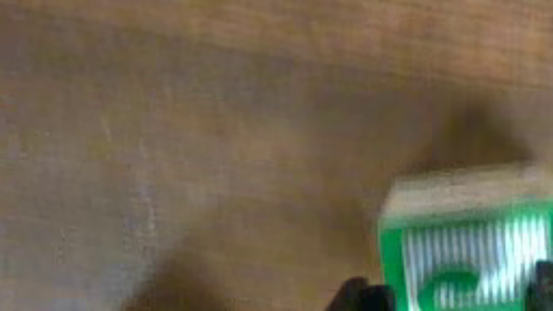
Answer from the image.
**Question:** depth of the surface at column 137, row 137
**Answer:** The depth is 150 mm.

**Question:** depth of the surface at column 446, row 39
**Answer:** The depth is 133 mm.

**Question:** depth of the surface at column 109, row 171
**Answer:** The depth is 152 mm.

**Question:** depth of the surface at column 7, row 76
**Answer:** The depth is 156 mm.

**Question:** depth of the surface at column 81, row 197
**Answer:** The depth is 154 mm.

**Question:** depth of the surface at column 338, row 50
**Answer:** The depth is 139 mm.

